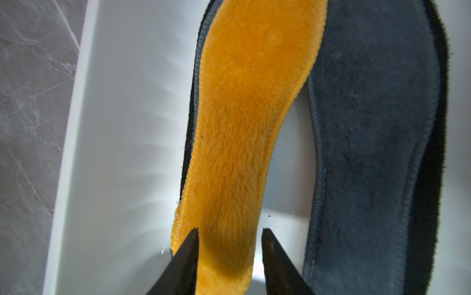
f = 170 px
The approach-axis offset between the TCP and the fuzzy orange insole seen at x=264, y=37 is six centimetres.
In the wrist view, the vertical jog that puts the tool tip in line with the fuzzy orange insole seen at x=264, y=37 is ten centimetres up.
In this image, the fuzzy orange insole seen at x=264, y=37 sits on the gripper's right.
